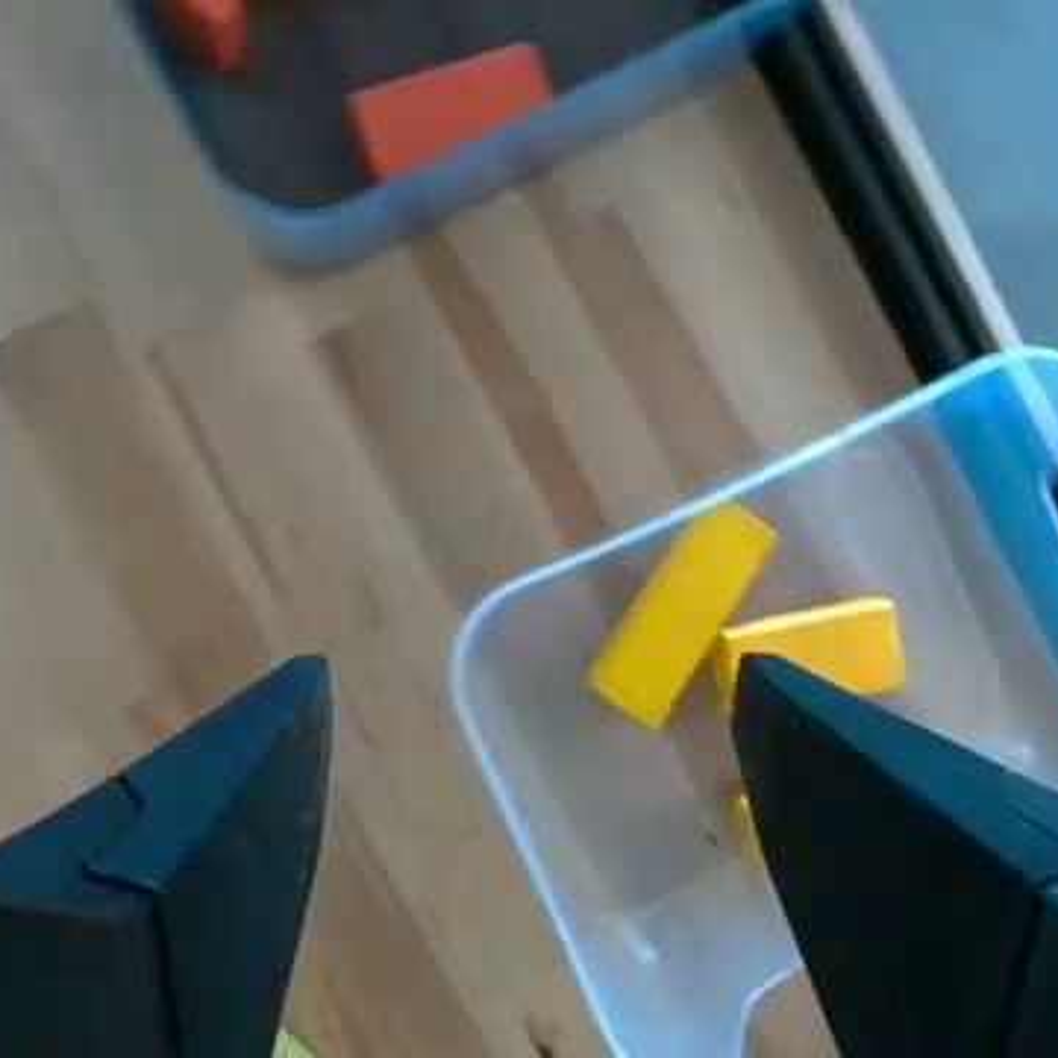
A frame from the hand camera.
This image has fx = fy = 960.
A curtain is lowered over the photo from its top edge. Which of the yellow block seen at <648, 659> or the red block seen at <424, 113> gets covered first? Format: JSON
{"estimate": "the red block"}
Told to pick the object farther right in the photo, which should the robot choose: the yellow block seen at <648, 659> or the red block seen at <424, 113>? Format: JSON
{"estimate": "the yellow block"}
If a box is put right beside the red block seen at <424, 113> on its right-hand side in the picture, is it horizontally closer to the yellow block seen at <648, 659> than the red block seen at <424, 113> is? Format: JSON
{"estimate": "yes"}
